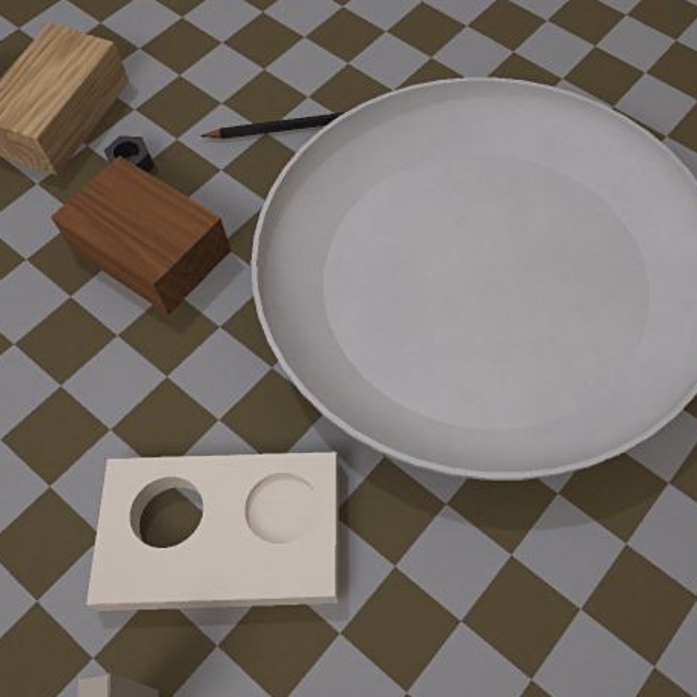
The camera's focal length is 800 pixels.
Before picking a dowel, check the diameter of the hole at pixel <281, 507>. 3.7 centimeters
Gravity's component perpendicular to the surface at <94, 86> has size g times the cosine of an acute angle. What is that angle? 90°
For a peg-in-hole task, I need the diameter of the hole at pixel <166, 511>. 3.7 centimeters
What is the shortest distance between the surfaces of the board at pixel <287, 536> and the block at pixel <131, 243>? 9.5 centimeters
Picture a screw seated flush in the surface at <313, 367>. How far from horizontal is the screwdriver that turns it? 58°
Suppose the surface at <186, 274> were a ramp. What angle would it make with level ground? 90°
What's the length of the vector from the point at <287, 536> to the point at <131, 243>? 19.2 centimeters
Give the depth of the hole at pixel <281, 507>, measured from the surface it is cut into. 0.5 centimeters
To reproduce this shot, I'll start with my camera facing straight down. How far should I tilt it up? 28°
